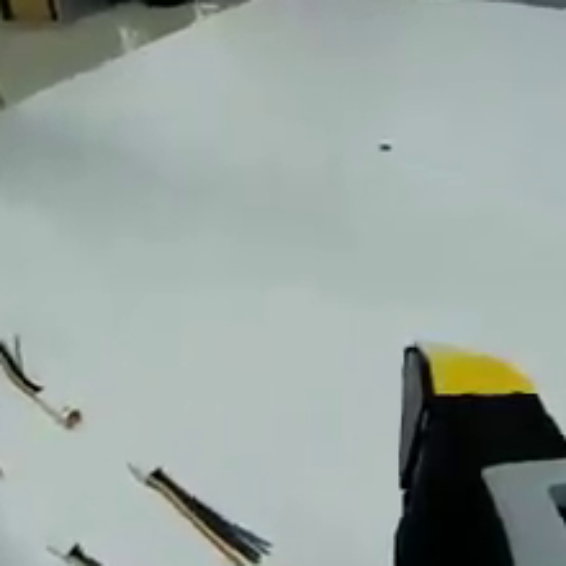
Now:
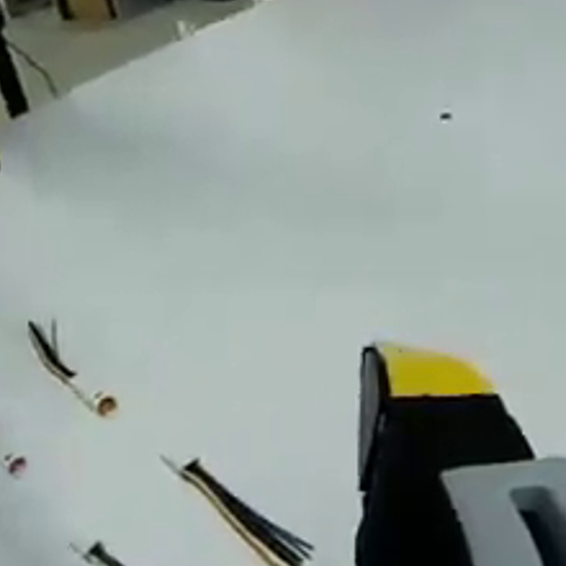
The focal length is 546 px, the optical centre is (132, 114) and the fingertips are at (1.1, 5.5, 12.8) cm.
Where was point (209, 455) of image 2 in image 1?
[170, 463]
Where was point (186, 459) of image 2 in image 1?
[151, 467]
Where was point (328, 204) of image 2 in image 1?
[275, 225]
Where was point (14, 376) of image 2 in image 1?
out of view
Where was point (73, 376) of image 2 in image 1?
[39, 391]
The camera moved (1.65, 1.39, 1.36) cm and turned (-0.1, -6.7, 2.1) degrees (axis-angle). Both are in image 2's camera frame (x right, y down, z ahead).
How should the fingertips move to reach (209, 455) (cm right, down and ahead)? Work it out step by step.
Same point in image 1: (170, 463)
Lens distortion: significant, but it mostly cancels in the depth
Corrected for the turn = (170, 463) rotated by (0.1, 6.7, -2.1) degrees = (248, 465)
Shift in x = 248 - 209 = 39 px
Pixels from centre = 248 - 132 = 116 px
Depth = (focal length × move right - pixels from centre × move ahead) / shift = (546 × 1.65 - 116 × 1.36) / 39 = (900.9 - 157.76) / 39 = 743.14 / 39 = 19.1 cm
Right of the camera ≈ 3.1 cm
Down from the camera ≈ 14.0 cm
From the fingertips = (right, down, depth) - fingertips = (3.1, 14.0, 19.1) - (1.1, 5.5, 12.8) = (2.0, 8.5, 6.3) cm
Between the fingers? no
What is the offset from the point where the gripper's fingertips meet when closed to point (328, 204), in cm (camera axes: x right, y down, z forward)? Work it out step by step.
Same point in image 1: (275, 225)
Lens distortion: too large to triangulate
Depth ≈ 34.6 cm
Right of the camera ≈ 13.1 cm
Down from the camera ≈ 6.0 cm
From the fingertips = (right, down, depth) - fingertips = (13.1, 6.0, 34.6) - (1.1, 5.5, 12.8) = (12.0, 0.5, 21.8) cm
Between the fingers? no
